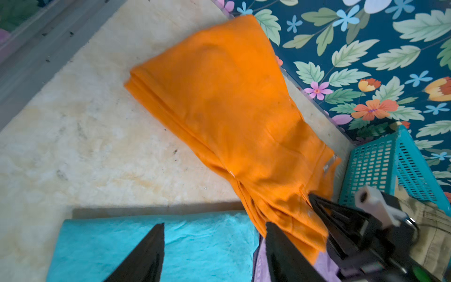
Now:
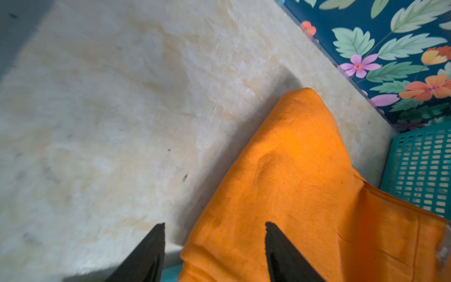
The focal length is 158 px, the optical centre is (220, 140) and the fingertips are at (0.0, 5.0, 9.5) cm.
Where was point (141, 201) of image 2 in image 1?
[141, 163]
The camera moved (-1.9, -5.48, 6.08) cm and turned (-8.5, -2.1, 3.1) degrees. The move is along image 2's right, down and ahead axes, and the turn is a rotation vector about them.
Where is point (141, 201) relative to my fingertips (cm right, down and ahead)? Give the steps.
In image 1: (141, 163)
Lens distortion: small
Corrected for the turn = (141, 163) rotated by (8.5, 2.1, -3.1) degrees = (150, 143)
Parallax in y = 143 - 201 = -58 px
Pixels from centre = 143 - 140 = 3 px
Depth = (focal length × move down - pixels from centre × move ahead) / parallax = (158 × (-5.48) - 3 × 6.08) / (-58) = (-865.84 - 18.24) / (-58) = -884.08 / (-58) = 15.2 cm
Right of the camera ≈ -7.6 cm
Down from the camera ≈ 5.5 cm
Offset = (right, down, depth) - fingertips = (-7.6, 5.5, 15.2) - (0.0, 5.0, 9.5) = (-7.6, 0.5, 5.7) cm
Would the fingertips close on that exact spot? no
